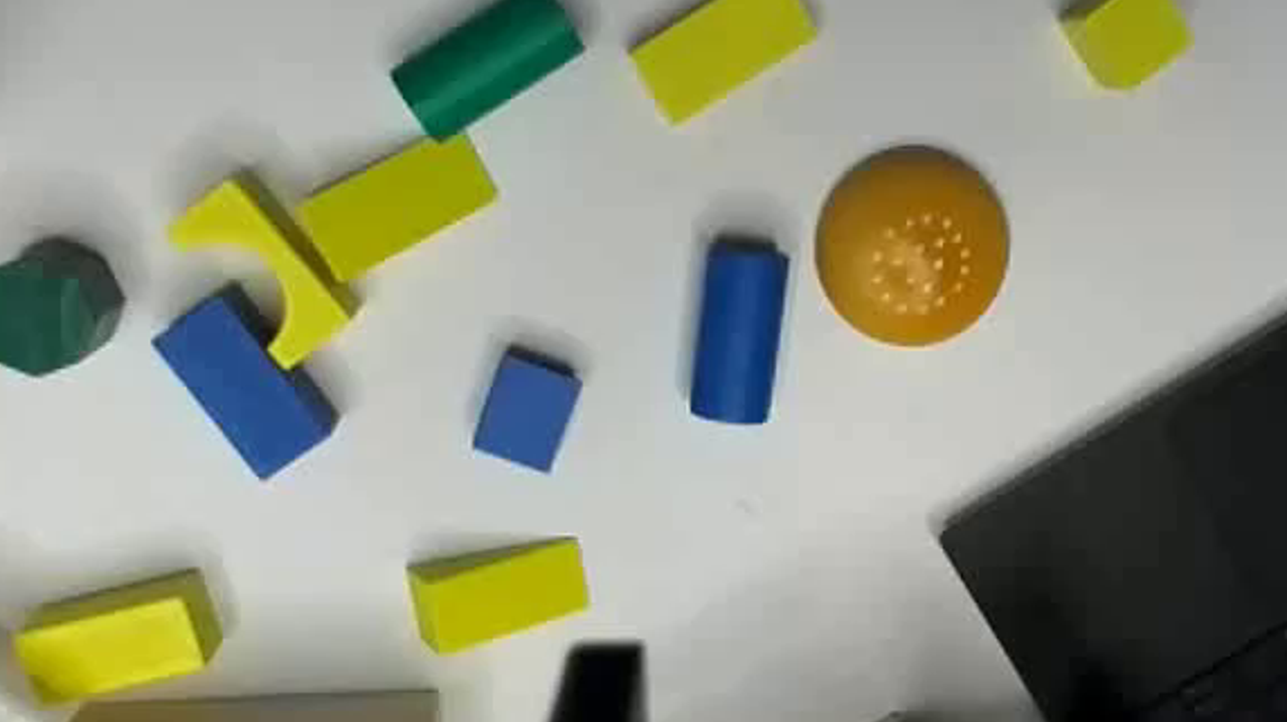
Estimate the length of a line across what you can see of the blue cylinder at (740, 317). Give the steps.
Actual size ≈ 6.4 cm
Edge pixels: (728, 420), (750, 239)
Size in the image = √((750 − 728)² + (420 − 239)²) = 182 px
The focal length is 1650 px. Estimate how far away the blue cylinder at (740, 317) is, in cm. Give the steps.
Distance = focal length × actual size / size in the image = 1650 × 6.4 / 182 = 58.0 cm
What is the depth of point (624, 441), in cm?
61.4
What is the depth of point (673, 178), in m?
0.589
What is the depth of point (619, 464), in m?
0.616
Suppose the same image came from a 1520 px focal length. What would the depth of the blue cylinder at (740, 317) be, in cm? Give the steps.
Distance = focal length × actual size / size in the image = 1520 × 6.4 / 182 = 53.5 cm
